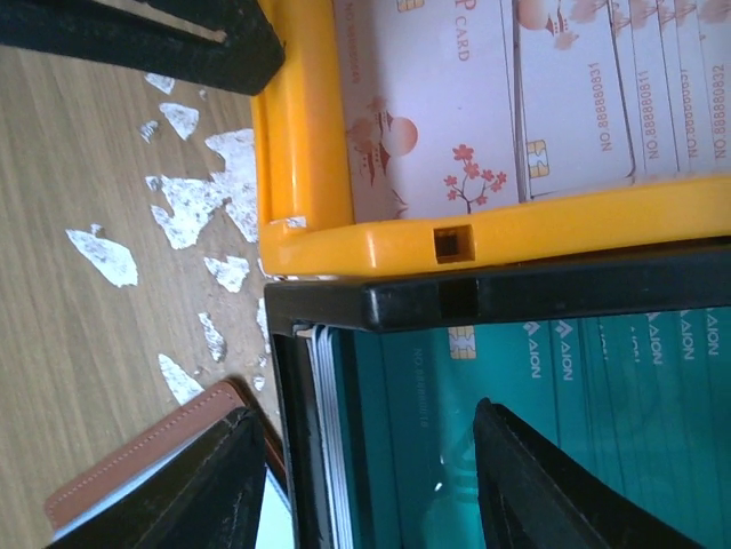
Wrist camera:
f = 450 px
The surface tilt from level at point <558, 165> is 6 deg.
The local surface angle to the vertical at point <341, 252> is 49 deg.
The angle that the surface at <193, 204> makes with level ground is 5 deg.
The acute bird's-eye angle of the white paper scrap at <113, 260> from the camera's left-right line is 39 deg.
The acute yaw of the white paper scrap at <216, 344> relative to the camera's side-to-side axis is 71 deg.
